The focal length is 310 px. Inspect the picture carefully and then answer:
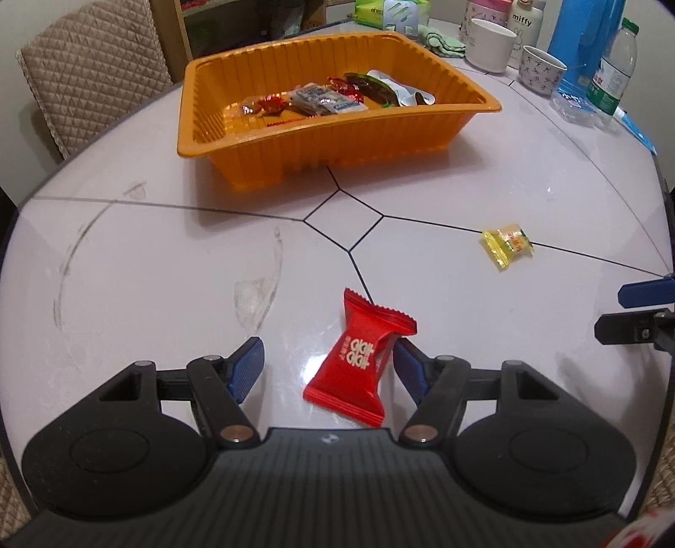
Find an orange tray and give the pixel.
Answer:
(422, 126)

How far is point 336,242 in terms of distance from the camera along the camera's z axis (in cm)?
23.1

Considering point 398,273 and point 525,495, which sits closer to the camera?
point 525,495

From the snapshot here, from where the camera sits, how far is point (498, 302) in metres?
0.205

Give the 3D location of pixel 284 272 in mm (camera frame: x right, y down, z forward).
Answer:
(-31, 4, 218)

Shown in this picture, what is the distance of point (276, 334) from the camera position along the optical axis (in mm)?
194

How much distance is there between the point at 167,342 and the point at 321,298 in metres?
0.111

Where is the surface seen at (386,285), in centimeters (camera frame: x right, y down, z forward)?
(3.8, 1.3, 21.3)

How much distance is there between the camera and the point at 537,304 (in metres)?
0.202

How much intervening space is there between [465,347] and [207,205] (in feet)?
0.753

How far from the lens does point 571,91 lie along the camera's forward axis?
393 mm

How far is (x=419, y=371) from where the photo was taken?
0.106 meters

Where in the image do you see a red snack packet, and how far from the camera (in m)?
[359, 358], 0.142 m

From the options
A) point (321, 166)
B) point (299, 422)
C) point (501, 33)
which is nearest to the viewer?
point (299, 422)

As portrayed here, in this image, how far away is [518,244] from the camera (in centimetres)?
21.4

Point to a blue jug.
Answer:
(584,42)

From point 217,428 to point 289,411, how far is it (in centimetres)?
11.9

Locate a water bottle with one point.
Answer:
(611, 71)

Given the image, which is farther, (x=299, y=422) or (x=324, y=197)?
(x=324, y=197)

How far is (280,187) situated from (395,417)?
0.651 feet

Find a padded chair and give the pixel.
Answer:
[88,80]

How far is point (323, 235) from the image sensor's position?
0.768ft
